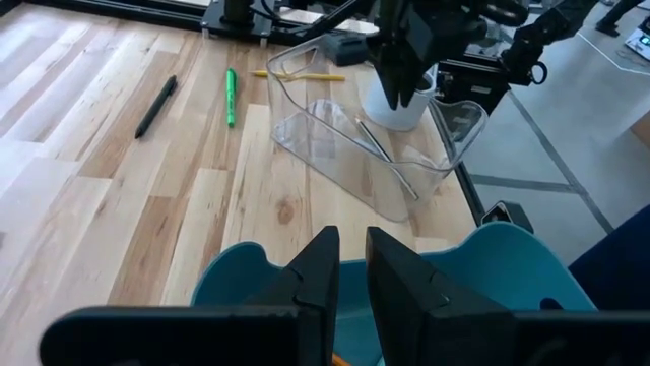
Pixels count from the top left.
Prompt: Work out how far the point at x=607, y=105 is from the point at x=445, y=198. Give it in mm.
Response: Estimated: 3377 mm.

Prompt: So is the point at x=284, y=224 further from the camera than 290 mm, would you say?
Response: Yes

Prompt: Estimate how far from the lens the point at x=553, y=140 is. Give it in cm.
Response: It's 227.3 cm away.

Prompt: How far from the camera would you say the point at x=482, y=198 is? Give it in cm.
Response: I'd say 174.2 cm.

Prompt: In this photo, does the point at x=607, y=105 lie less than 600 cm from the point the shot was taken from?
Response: Yes

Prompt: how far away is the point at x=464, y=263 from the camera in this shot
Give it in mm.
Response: Somewhere near 309 mm.

